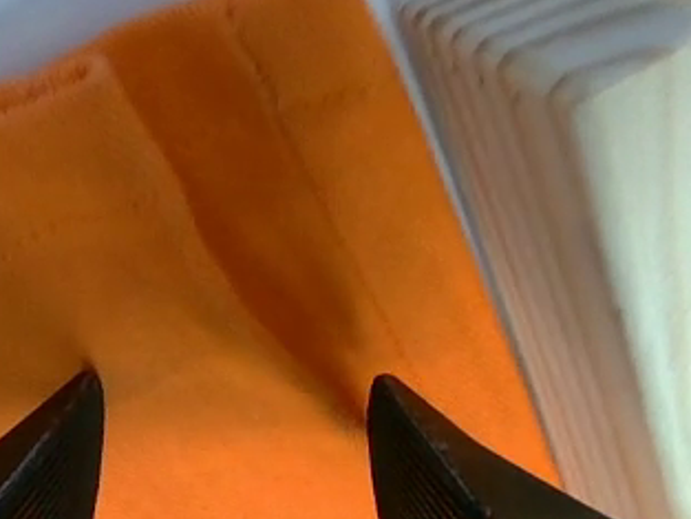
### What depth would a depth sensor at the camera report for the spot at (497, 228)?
144 mm

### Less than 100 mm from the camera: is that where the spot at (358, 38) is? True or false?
false

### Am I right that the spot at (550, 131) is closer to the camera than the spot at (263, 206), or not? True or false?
true

